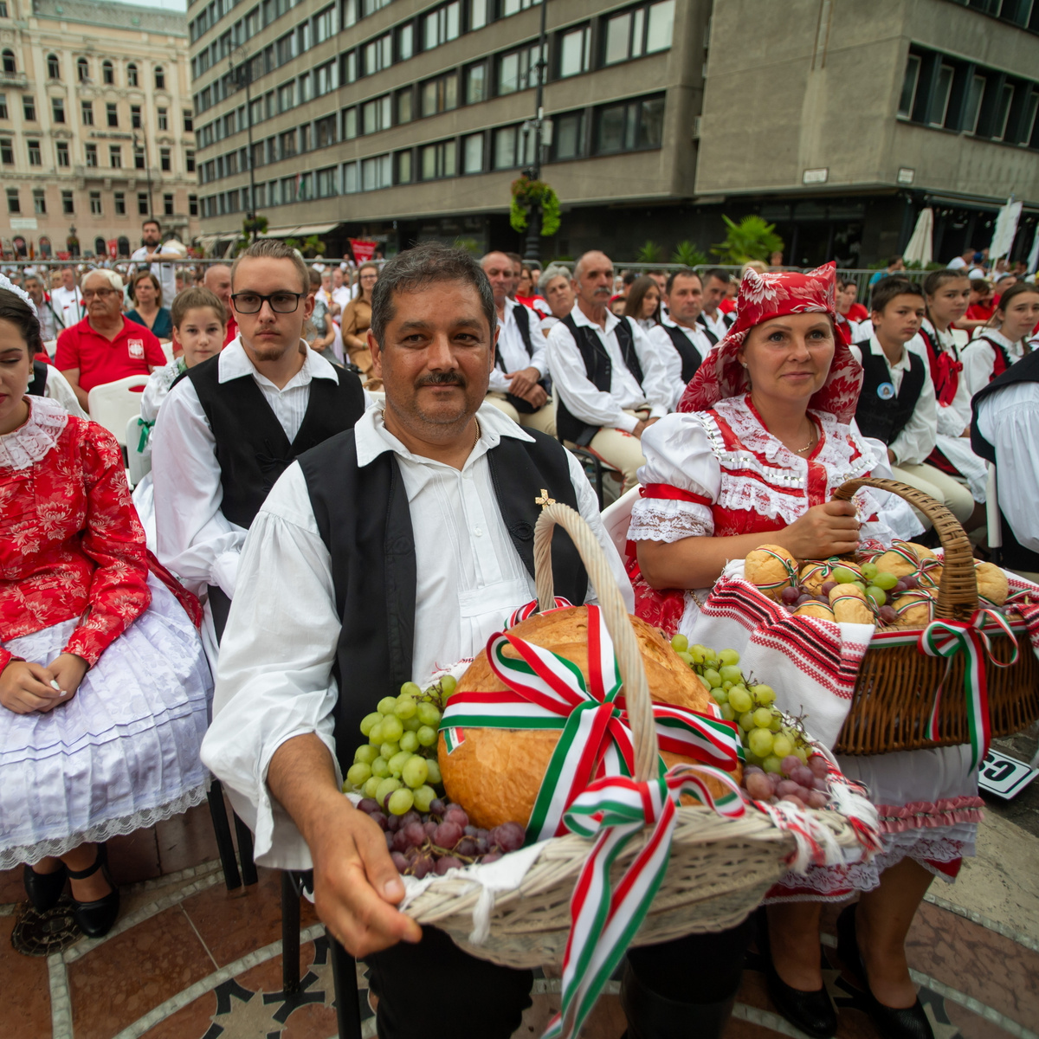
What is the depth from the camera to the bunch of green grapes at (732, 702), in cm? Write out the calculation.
Opposite edges: (682, 634), (771, 772)
Physical span parallel to the image plane ≈ 34.0 cm
Apparent span = sqrt((771 - 682)^2 + (772 - 634)^2) = 164 px
Focal length ≈ 690 px
Depth = focal length * physical span / apparent span = 690 * 34.0 / 164 = 143.0 cm
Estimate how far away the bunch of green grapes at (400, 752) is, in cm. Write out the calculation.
Opposite edges: (403, 683), (403, 814)
Physical span parallel to the image plane ≈ 25.5 cm
Apparent span = 814 - 683 = 131 px
Depth = focal length * physical span / apparent span = 690 * 25.5 / 131 = 134.3 cm
